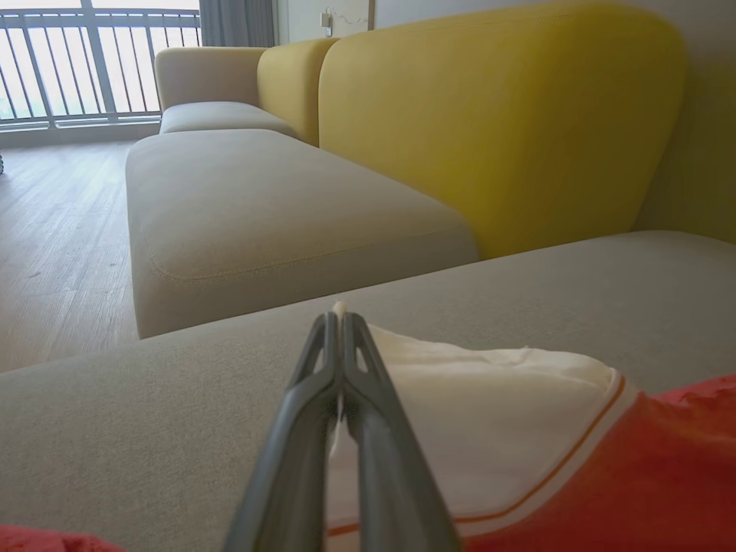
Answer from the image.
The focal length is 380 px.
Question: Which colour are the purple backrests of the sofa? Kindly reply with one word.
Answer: Yellow

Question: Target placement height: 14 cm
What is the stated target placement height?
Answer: 14 cm

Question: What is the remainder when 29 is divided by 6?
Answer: The remainder is 5.

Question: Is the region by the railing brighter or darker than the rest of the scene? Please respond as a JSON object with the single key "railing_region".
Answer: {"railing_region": "brighter"}

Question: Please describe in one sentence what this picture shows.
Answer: A gripper holds a piece of white and red fabric over a light-coloured seat, with further sofa sections and a railing in the background.

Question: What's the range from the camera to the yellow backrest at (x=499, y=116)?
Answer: Around 654 millimeters

